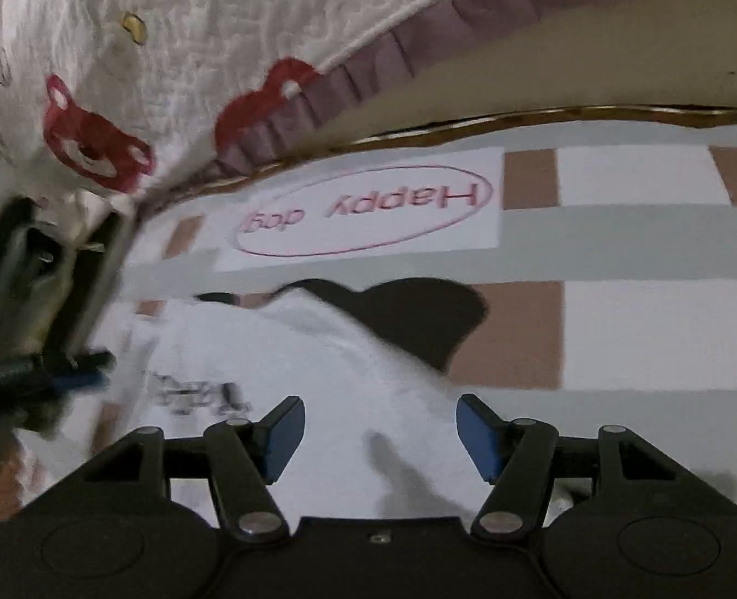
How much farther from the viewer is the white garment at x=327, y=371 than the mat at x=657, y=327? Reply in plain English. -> The depth of the white garment at x=327, y=371 minus the depth of the mat at x=657, y=327 comes out to 8.7 cm.
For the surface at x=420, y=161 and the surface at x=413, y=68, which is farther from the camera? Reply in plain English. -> Comparing how far the surface at x=420, y=161 and the surface at x=413, y=68 are from the camera, the farther is the surface at x=420, y=161.
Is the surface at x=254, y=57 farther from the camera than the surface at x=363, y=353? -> yes
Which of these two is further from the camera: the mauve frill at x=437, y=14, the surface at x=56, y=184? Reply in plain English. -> Between the mauve frill at x=437, y=14 and the surface at x=56, y=184, the one lying at greater depth is the surface at x=56, y=184.
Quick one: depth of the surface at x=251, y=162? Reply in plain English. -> The surface at x=251, y=162 has a depth from the camera of 47.4 cm.
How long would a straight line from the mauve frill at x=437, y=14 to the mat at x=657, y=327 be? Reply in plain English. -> A straight line from the mauve frill at x=437, y=14 to the mat at x=657, y=327 would be 27.4 cm long.
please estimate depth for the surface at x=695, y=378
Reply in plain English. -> The depth at the surface at x=695, y=378 is 17.8 cm.
